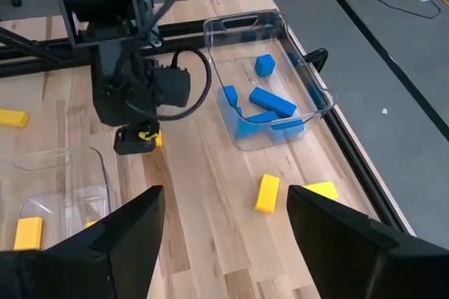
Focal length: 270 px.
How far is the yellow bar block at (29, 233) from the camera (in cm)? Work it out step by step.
Real size ≈ 3.5 cm
Opposite edges: (16, 232), (41, 235)
Apparent size = sqrt((41 - 16)^2 + (235 - 232)^2) = 25 px
Depth = focal length * real size / apparent size = 270 * 3.5 / 25 = 37.8 cm
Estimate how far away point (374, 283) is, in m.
0.060
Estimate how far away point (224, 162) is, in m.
0.483
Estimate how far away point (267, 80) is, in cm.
58.3
